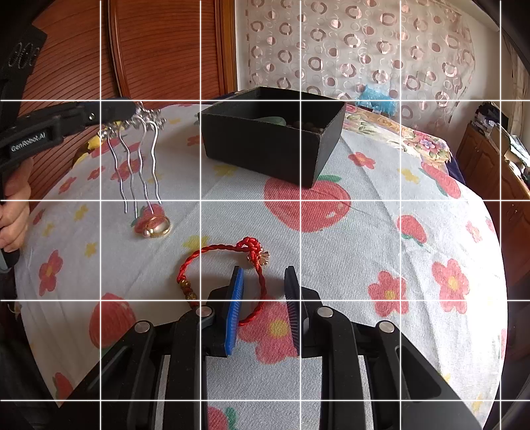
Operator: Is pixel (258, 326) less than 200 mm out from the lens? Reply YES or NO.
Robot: YES
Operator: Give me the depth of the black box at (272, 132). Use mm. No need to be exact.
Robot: 158
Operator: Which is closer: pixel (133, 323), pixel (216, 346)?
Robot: pixel (216, 346)
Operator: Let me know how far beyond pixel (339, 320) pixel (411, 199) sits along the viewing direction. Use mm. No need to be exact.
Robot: 106
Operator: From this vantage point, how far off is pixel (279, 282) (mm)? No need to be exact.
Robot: 128
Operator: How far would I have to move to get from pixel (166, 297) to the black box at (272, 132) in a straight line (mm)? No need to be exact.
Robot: 150
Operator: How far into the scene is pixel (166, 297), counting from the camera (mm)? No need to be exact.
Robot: 119
